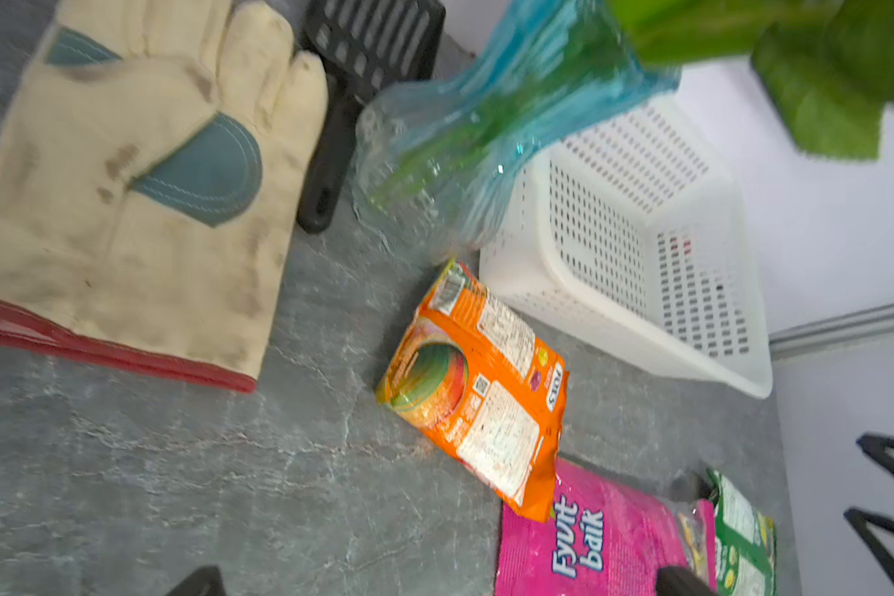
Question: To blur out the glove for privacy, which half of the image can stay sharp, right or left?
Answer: right

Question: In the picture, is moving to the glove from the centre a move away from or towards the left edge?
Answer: towards

